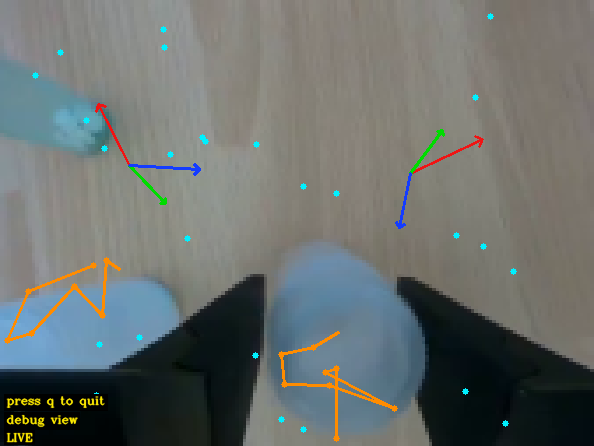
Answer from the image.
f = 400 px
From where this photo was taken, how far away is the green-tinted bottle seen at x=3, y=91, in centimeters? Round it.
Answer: 12 centimetres
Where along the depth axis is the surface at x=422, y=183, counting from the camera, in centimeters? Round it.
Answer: 14 centimetres
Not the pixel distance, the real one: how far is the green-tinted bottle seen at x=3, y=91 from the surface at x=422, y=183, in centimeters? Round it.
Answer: 13 centimetres
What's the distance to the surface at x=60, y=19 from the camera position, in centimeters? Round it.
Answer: 17 centimetres
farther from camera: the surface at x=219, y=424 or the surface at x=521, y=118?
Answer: the surface at x=521, y=118
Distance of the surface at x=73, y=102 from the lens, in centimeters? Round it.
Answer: 15 centimetres
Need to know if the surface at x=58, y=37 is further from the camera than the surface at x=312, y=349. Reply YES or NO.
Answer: YES
